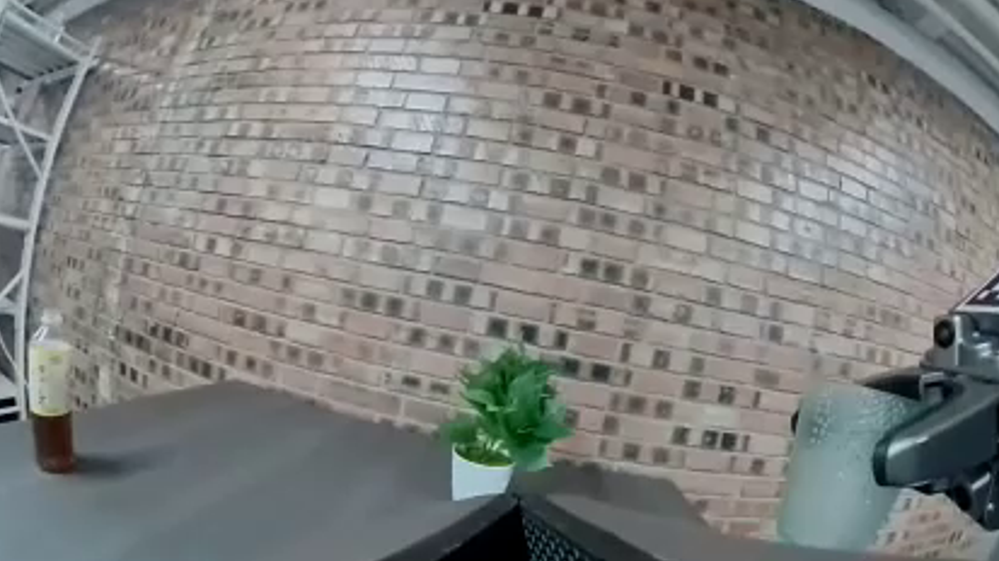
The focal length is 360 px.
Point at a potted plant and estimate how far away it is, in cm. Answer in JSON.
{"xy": [509, 429], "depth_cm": 52.3}
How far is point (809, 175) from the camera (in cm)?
86.4
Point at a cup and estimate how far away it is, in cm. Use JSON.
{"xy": [835, 501], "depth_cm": 13.0}
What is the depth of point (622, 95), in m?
0.87
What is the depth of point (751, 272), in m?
0.86
